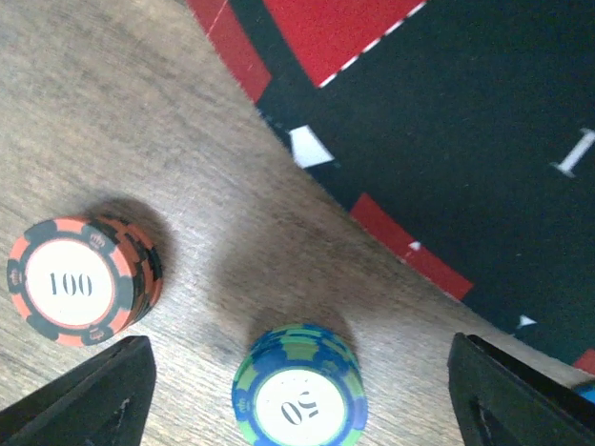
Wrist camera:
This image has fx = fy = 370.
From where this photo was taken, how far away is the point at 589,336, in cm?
11.3 cm

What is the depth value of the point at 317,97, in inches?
4.2 in

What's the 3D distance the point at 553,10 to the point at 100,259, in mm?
143 mm

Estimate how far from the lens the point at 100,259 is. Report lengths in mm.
106 mm

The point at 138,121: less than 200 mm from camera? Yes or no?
yes

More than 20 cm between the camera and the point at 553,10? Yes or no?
no

